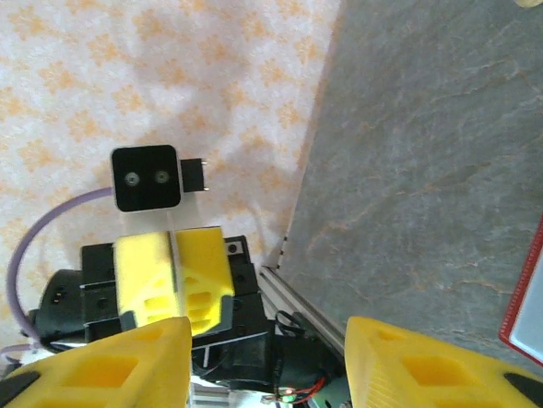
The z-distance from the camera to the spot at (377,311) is 401 mm.
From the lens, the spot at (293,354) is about 434 mm away.
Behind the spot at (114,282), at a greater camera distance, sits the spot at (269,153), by 545 mm.
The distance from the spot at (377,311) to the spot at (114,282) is 295 mm.
